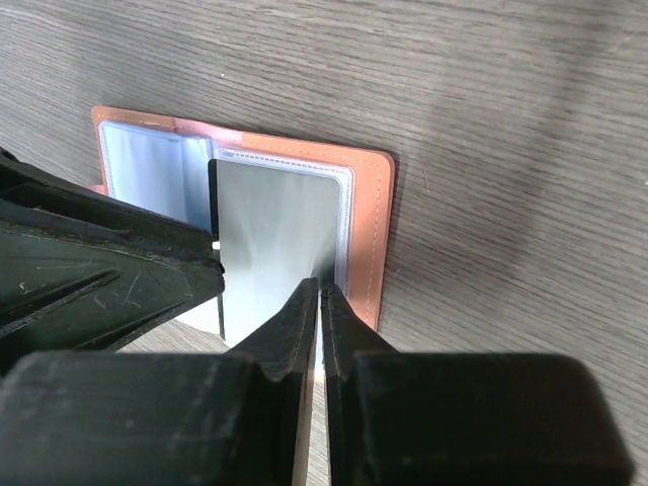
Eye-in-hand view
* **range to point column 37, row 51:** 8.1 in
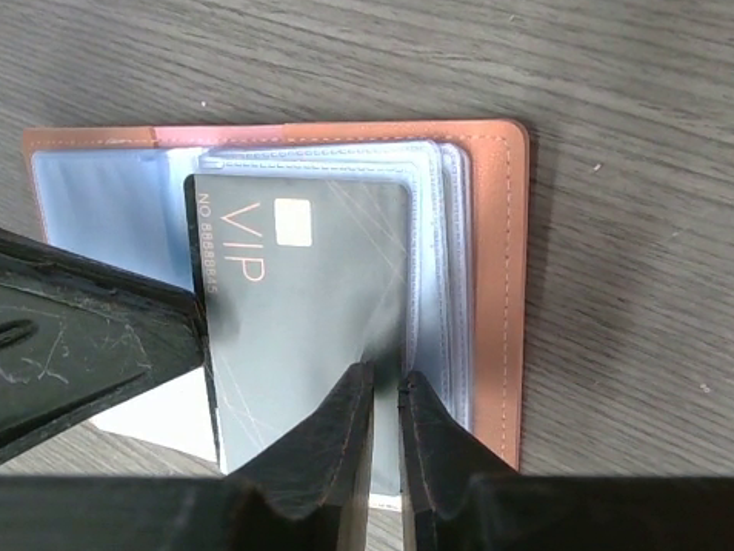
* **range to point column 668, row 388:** 5.0 in
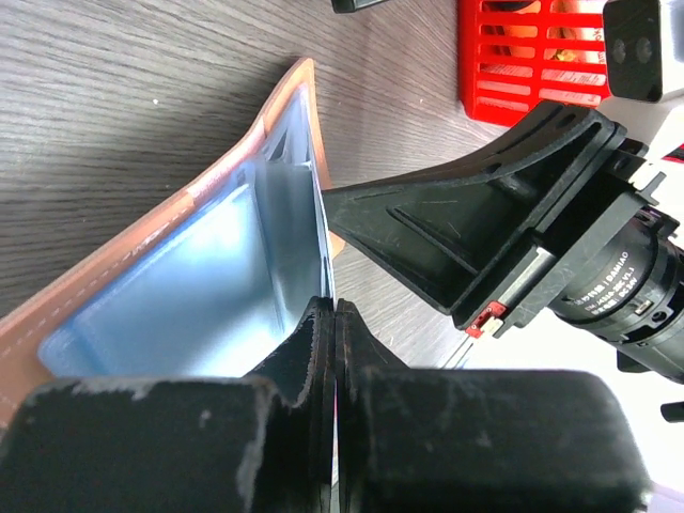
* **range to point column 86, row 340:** 4.6 in
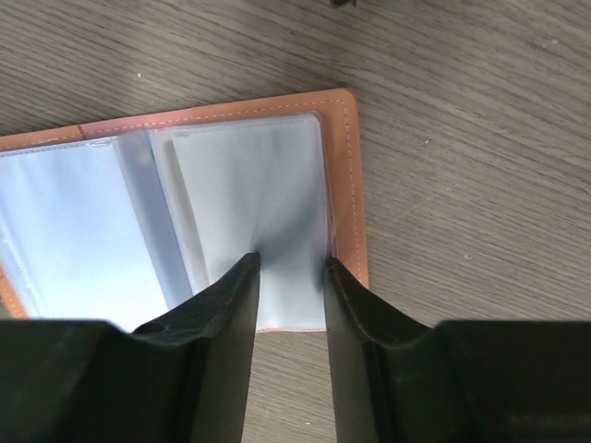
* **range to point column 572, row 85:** 4.7 in
